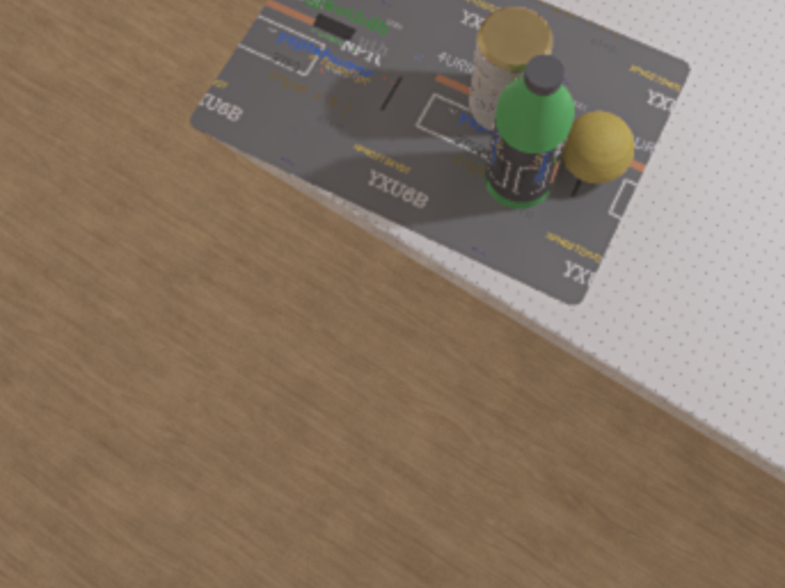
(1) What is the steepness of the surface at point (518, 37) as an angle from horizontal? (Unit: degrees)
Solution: 0 degrees
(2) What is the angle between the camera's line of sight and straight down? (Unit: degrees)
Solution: 19 degrees
